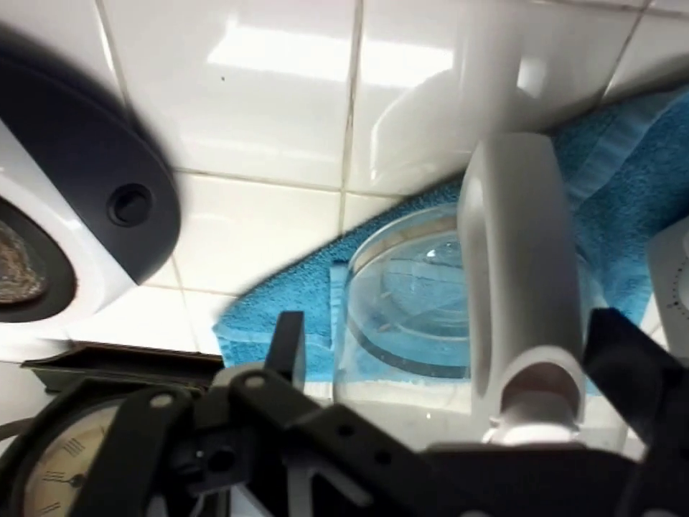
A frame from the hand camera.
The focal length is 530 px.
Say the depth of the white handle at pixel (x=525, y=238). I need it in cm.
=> Approximately 18.6 cm.
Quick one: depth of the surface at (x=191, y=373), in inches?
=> Its depth is about 17.7 in.
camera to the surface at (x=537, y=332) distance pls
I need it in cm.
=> About 16.9 cm.
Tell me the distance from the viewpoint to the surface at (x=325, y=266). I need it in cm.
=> I'd say 33.1 cm.
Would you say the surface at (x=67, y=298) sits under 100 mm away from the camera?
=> no
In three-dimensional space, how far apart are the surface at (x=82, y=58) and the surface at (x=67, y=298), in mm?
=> I'd say 138 mm.
